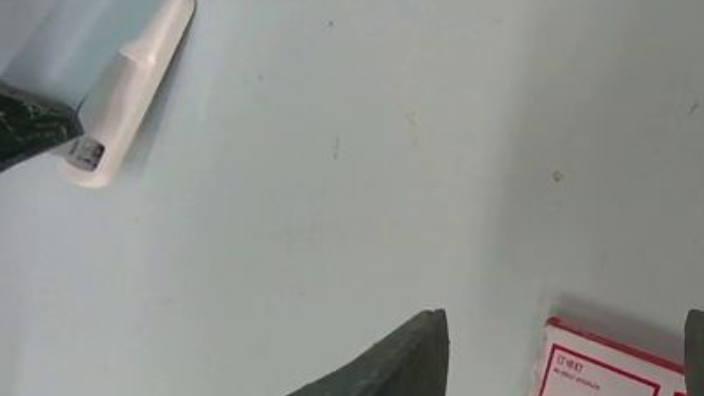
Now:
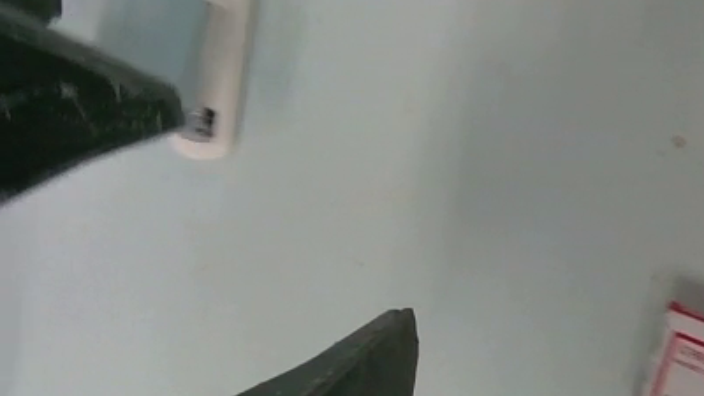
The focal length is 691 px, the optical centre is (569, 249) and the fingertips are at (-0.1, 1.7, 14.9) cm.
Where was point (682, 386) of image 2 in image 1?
[560, 392]
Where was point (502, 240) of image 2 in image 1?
[410, 266]
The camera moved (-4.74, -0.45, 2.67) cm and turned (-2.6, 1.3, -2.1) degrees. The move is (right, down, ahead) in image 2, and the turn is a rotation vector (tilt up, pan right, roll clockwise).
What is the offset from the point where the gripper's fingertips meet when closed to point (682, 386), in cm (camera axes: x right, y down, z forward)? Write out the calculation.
Same point in image 1: (560, 392)
Lens distortion: small
Corrected for the turn = (560, 392) rotated by (2.6, -1.3, 2.1) degrees = (540, 359)
Parallax in x = 540 − 682 = -142 px
Pixels from centre = 540 − 569 = -29 px
Depth = (focal length × move right − pixels from centre × move ahead) ÷ parallax = (691 × (-4.74) − (-29) × 2.67) ÷ (-142) = (-3275.34 − (-77.43)) ÷ (-142) = -3197.91 ÷ (-142) = 22.5 cm
Right of the camera = (x − centre x) × depth ÷ focal length = (682 − 569) × 22.5 ÷ 691 = 3.7 cm
Down from the camera = (y − centre y) × depth ÷ focal length = (386 − 249) × 22.5 ÷ 691 = 4.5 cm
Offset = (right, down, depth) − fingertips = (3.7, 4.5, 22.5) − (-0.1, 1.7, 14.9) = (3.8, 2.8, 7.6) cm
Would the fingertips close on that exact spot? no
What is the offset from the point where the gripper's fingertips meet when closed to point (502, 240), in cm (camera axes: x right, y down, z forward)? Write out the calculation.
Same point in image 1: (410, 266)
Lens distortion: small
Corrected for the turn = (410, 266) rotated by (2.6, -1.3, 2.1) degrees = (393, 228)
Parallax in x = 393 − 502 = -109 px
Pixels from centre = 393 − 569 = -176 px
Depth = (focal length × move right − pixels from centre × move ahead) ÷ parallax = (691 × (-4.74) − (-176) × 2.67) ÷ (-109) = (-3275.34 − (-469.92)) ÷ (-109) = -2805.42 ÷ (-109) = 25.7 cm
Right of the camera = (x − centre x) × depth ÷ focal length = (502 − 569) × 25.7 ÷ 691 = -2.5 cm
Down from the camera = (y − centre y) × depth ÷ focal length = (240 − 249) × 25.7 ÷ 691 = -0.3 cm
Offset = (right, down, depth) − fingertips = (-2.5, -0.3, 25.7) − (-0.1, 1.7, 14.9) = (-2.4, -2.0, 10.8) cm
Would the fingertips close on that exact spot? no
